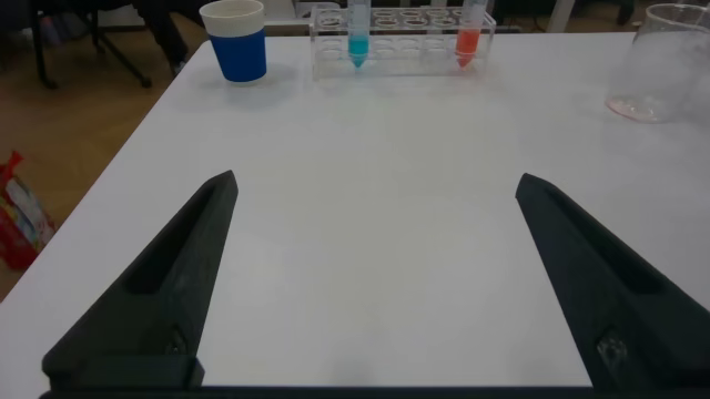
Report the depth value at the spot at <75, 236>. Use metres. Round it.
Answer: About 0.30 m from the camera.
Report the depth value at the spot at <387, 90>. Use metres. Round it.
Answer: About 0.48 m from the camera.
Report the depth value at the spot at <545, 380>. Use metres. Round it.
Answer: About 0.21 m from the camera.
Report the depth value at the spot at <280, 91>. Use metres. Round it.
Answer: About 0.48 m from the camera.
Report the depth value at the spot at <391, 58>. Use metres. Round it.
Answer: About 0.51 m from the camera.
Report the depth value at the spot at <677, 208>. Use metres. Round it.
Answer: About 0.31 m from the camera.
